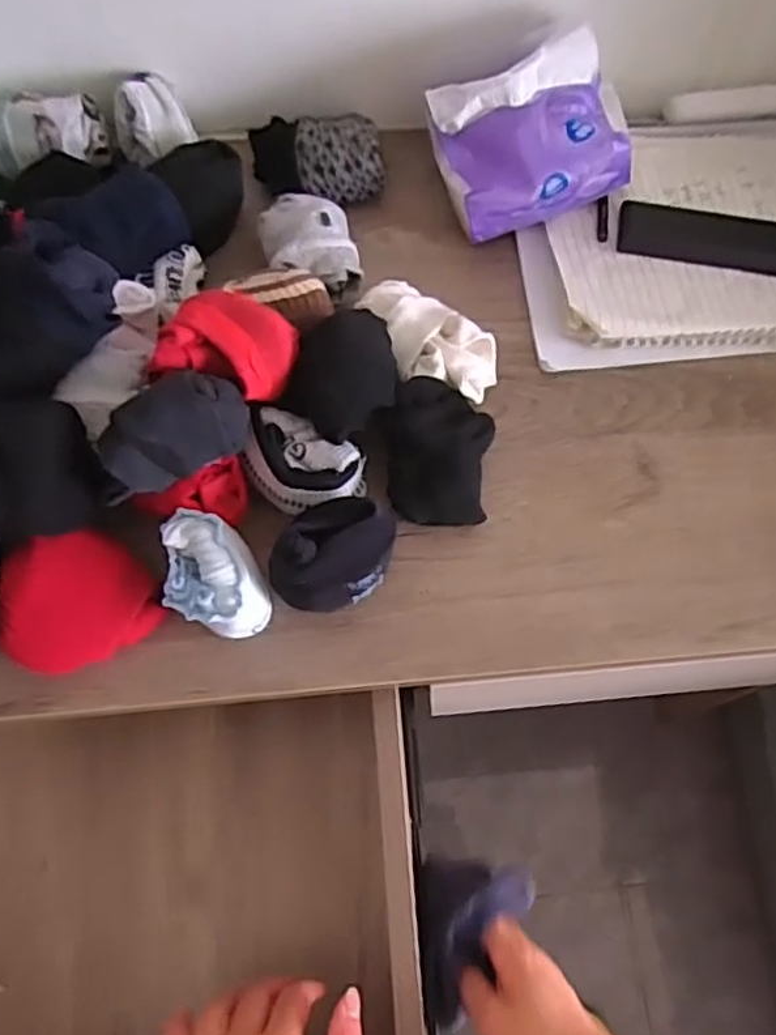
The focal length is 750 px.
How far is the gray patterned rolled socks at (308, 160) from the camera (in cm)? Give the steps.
Opposite edges: (253, 160), (384, 161)
Actual size ≈ 9.6 cm
Size in the image = sqrt((384 - 253)^2 + (161 - 160)^2) = 131 px
Distance = focal length * actual size / size in the image = 750 * 9.6 / 131 = 55.0 cm
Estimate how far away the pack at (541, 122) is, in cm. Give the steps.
Opposite edges: (439, 173), (619, 101)
Actual size ≈ 13.6 cm
Size in the image = sqrt((619 - 439)^2 + (173 - 101)^2) = 194 px
Distance = focal length * actual size / size in the image = 750 * 13.6 / 194 = 52.6 cm
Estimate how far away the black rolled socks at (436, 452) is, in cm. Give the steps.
Opposite edges: (436, 379), (436, 527)
Actual size ≈ 9.3 cm
Size in the image = 527 - 379 = 148 px
Distance = focal length * actual size / size in the image = 750 * 9.3 / 148 = 47.1 cm
